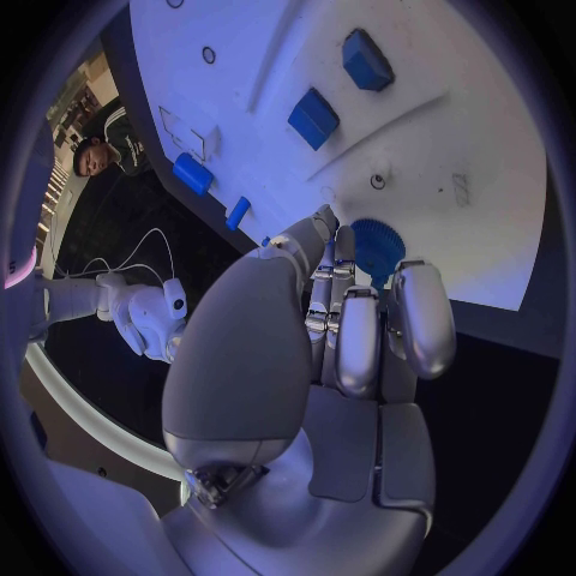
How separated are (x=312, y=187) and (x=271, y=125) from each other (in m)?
0.058

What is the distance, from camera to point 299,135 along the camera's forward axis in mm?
92

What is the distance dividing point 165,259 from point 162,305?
2.554ft

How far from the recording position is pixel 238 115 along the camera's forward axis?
106 mm

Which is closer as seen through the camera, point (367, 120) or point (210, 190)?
point (367, 120)

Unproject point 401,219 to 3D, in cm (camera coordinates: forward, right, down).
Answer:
(10.5, 8.5, -4.3)

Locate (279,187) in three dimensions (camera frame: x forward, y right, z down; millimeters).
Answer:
(162, -12, -87)

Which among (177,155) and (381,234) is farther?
(177,155)

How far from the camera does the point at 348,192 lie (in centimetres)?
11.8

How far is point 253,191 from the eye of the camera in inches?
7.55

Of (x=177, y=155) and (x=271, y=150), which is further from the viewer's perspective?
(x=177, y=155)

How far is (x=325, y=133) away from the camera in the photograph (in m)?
0.068

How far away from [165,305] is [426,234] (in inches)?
14.34

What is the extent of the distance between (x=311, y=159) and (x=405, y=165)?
0.064 metres

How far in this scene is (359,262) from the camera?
0.499 feet

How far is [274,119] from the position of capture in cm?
8.9

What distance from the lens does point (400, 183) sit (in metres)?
0.084
